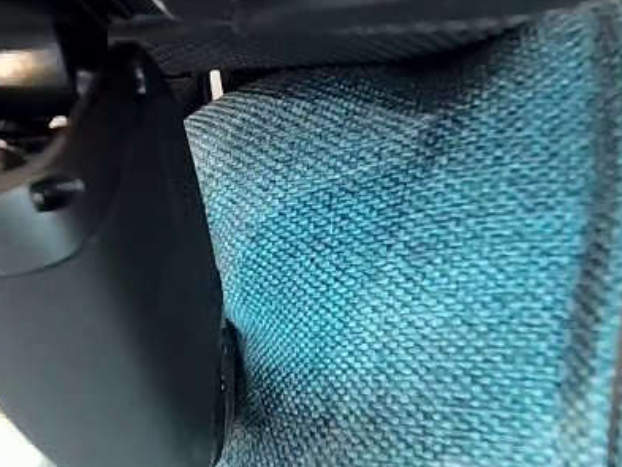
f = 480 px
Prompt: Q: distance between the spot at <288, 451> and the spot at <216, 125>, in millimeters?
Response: Straight line: 62 mm.

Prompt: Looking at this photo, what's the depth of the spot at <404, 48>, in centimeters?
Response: It's about 7.9 cm away.

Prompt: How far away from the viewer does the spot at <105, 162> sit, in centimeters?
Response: Close to 5.1 cm.

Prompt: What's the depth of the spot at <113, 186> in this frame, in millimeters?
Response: It's roughly 53 mm from the lens.

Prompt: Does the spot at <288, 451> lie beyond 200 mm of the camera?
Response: No.

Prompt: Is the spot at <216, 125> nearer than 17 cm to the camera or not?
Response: Yes.

